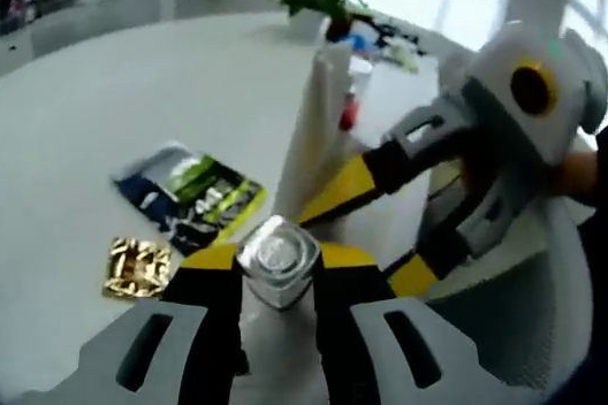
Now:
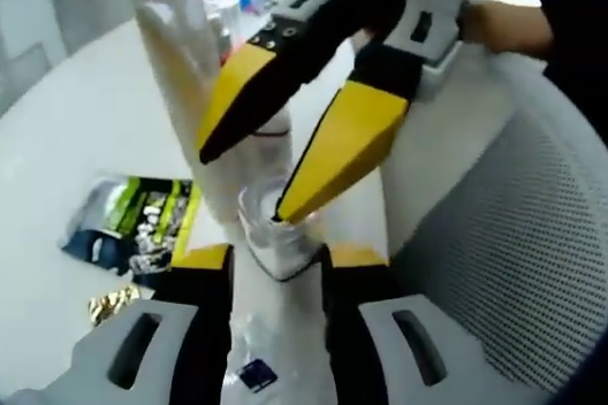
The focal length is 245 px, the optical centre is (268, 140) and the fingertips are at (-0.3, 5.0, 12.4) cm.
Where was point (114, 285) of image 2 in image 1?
[150, 236]
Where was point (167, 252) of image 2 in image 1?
[212, 233]
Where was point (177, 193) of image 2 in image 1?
[243, 190]
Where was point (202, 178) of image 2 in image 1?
[271, 190]
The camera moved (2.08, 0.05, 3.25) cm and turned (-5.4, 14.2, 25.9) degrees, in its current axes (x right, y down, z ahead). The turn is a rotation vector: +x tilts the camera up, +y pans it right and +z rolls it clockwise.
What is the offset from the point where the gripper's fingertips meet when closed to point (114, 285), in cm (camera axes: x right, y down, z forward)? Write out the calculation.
Match in image 1: (150, 236)
Lens distortion: too large to triangulate
Estimated depth ≈ 15.3 cm
Right of the camera ≈ -13.4 cm
Down from the camera ≈ 12.7 cm
Offset = (right, down, depth) - fingertips = (-13.4, 12.7, 15.3) - (-0.3, 5.0, 12.4) = (-13.1, 7.7, 2.9) cm
Between the fingers? no
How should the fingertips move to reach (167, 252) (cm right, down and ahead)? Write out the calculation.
Match in image 1: (212, 233)
Lens distortion: too large to triangulate
Estimated depth ≈ 18.1 cm
Right of the camera ≈ -8.7 cm
Down from the camera ≈ 9.6 cm
Offset = (right, down, depth) - fingertips = (-8.7, 9.6, 18.1) - (-0.3, 5.0, 12.4) = (-8.4, 4.6, 5.7) cm
Between the fingers? no
